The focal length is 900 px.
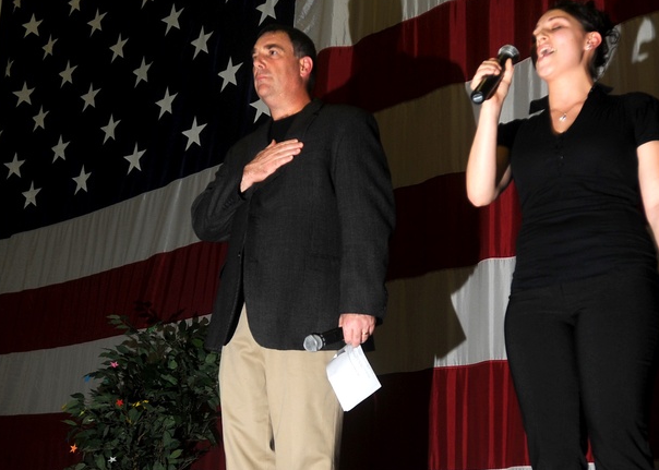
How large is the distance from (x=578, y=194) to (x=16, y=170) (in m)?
4.13

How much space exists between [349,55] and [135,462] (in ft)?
5.64

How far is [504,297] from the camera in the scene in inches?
108

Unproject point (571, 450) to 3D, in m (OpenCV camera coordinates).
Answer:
(0.39, 0.35, 1.40)

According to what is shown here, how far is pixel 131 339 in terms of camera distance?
3.49m

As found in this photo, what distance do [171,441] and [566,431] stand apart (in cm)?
199

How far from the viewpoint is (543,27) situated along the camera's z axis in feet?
5.58

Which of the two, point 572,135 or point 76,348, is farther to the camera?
point 76,348

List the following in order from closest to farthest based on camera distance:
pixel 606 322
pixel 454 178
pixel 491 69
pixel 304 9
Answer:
pixel 606 322 < pixel 491 69 < pixel 454 178 < pixel 304 9

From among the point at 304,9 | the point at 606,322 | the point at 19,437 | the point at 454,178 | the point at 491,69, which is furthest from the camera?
the point at 19,437

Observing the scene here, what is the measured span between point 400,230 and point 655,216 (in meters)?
1.63

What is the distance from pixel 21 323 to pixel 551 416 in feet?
12.6

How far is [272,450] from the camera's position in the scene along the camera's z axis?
6.31 feet

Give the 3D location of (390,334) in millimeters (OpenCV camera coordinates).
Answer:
(206, 337, 3022)

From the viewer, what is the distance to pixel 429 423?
283 cm

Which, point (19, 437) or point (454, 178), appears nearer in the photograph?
point (454, 178)

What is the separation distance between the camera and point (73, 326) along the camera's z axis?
14.3ft

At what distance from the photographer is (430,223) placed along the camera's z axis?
3005mm

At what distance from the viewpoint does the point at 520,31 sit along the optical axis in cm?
298

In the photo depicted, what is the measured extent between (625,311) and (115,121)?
3528 mm

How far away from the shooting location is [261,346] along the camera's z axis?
6.10 feet

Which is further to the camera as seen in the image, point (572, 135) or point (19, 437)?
point (19, 437)

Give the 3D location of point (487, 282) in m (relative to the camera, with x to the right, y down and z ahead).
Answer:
(0.50, 0.15, 2.80)
